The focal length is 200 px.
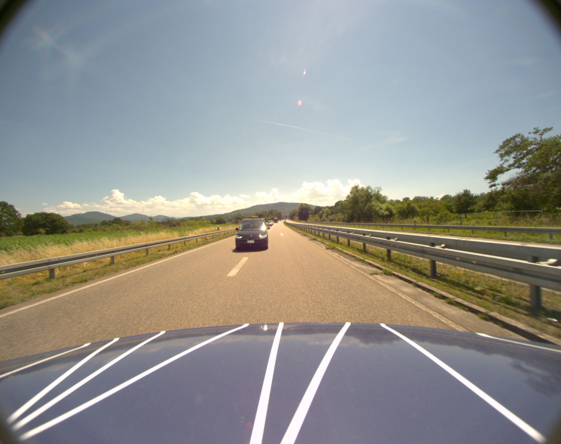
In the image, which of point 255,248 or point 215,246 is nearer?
point 255,248

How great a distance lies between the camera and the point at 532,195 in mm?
22321

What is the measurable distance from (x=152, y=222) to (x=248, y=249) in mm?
63026

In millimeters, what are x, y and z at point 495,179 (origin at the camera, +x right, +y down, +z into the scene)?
(31858, -6680, 29402)

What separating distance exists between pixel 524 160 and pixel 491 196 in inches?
195

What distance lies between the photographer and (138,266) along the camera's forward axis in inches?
313

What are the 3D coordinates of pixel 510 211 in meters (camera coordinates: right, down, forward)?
(29.72, -1.71, 25.59)

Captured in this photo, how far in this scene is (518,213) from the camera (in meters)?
24.5

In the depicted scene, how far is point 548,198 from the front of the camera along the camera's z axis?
72.7 feet

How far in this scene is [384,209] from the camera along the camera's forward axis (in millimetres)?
45517

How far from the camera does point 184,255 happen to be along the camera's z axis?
10473 millimetres

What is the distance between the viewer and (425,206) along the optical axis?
41.8m

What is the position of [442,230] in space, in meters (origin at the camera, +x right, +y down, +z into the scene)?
(15.30, 0.61, 18.69)

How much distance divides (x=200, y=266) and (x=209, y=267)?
2.03 ft

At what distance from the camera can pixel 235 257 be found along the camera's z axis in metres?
9.61

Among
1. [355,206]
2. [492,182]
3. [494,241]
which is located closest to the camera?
[494,241]

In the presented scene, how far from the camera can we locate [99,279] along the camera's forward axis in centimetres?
625

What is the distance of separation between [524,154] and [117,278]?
4104 cm

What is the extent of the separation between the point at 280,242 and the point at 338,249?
587 cm

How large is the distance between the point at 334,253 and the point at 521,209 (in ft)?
101

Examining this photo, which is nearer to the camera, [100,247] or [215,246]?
[100,247]

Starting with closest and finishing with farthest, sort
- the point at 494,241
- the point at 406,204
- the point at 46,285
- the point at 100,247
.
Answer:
the point at 46,285
the point at 100,247
the point at 494,241
the point at 406,204

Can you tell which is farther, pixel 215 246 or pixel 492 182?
pixel 492 182
